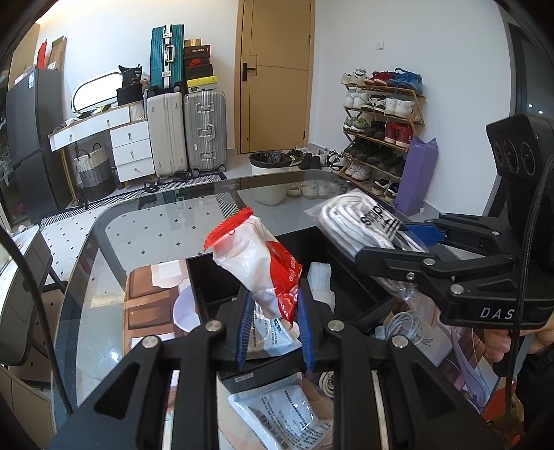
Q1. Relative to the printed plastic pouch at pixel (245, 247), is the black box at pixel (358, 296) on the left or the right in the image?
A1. right

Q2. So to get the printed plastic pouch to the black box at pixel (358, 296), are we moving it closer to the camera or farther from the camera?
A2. farther

